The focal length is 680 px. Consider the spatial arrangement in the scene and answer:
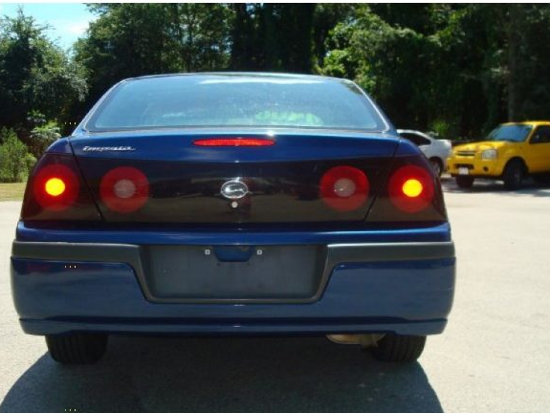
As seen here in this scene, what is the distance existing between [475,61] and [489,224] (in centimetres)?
1840

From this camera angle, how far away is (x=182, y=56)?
4515cm

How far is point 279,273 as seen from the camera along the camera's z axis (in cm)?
278

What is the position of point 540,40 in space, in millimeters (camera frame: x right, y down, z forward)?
(8393, -5239, 21661)

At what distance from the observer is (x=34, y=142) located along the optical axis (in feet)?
89.5

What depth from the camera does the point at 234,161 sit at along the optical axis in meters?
2.84

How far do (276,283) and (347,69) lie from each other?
3710 centimetres

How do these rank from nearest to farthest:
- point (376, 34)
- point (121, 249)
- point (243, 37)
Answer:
point (121, 249)
point (376, 34)
point (243, 37)

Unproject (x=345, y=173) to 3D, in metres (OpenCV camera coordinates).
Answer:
(0.30, -0.14, 2.91)

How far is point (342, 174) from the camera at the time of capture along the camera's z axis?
290 centimetres

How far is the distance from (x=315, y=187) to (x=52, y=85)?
30531 mm

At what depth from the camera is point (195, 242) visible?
2.75 meters

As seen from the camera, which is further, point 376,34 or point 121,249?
point 376,34

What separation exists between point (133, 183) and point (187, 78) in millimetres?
1357

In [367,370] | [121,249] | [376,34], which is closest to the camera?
[121,249]

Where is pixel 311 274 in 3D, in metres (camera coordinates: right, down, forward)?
(0.15, 0.28, 2.79)

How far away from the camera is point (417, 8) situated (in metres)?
29.2

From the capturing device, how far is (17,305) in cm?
288

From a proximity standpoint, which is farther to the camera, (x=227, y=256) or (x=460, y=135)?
(x=460, y=135)

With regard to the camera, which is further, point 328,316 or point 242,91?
point 242,91

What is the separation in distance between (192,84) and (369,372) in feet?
6.19

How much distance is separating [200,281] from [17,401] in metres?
1.18

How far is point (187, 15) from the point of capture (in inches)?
1776
